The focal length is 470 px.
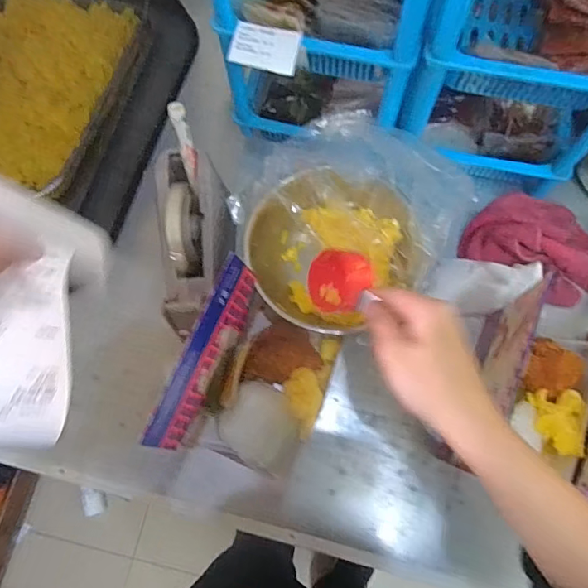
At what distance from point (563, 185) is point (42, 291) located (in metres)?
0.606

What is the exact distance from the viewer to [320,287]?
0.424 m

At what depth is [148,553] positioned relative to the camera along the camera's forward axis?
1.179 metres

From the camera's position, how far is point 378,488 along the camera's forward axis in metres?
0.501

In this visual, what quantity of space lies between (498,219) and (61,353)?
0.481 m

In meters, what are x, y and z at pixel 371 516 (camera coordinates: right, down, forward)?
(0.082, 0.236, 0.495)

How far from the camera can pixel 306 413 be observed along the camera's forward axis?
48.8 cm

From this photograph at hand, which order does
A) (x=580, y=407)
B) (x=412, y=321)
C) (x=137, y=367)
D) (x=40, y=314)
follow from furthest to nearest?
(x=137, y=367) → (x=580, y=407) → (x=412, y=321) → (x=40, y=314)

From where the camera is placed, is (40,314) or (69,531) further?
(69,531)

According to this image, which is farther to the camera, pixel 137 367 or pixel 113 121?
pixel 113 121

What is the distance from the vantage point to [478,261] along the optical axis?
527mm

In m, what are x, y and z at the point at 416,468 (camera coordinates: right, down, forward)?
(0.132, 0.188, 0.504)

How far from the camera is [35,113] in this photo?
582 mm

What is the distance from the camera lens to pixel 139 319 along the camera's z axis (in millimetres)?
566

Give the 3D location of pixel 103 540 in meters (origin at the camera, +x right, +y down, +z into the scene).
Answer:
(-0.489, 0.634, 1.202)

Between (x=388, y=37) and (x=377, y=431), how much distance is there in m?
0.391

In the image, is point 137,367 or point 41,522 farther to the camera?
point 41,522

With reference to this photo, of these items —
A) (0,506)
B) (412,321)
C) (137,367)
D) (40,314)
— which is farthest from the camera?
(0,506)

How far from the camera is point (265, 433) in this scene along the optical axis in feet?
1.562

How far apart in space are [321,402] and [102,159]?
41.6cm

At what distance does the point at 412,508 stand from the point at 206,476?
224mm

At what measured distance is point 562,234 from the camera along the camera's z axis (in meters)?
0.524

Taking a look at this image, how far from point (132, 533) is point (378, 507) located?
958 millimetres
